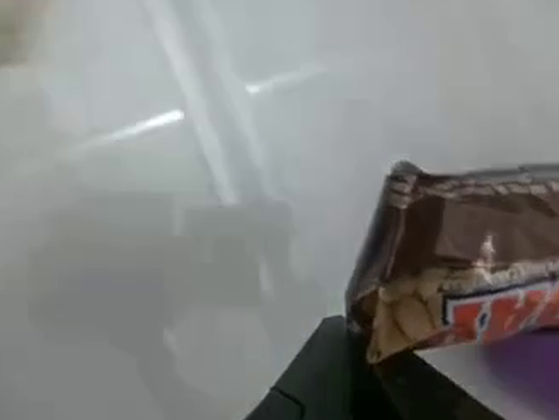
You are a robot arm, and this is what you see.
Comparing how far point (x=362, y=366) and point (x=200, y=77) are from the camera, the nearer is point (x=362, y=366).
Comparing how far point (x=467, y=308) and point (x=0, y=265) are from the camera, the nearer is point (x=467, y=308).
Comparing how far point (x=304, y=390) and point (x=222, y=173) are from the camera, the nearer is point (x=304, y=390).
